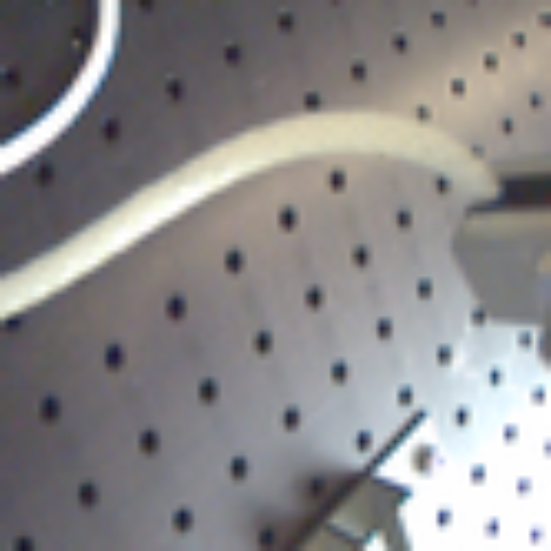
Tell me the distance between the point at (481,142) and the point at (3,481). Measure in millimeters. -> 224 millimetres.
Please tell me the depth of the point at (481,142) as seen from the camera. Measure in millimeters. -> 304 millimetres.
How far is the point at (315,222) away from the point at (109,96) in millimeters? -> 85 millimetres.
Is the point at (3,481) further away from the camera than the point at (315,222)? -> No.
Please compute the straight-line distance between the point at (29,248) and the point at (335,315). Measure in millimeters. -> 116 millimetres.
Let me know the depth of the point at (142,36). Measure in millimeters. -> 223 millimetres.
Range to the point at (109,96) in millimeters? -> 218 millimetres.
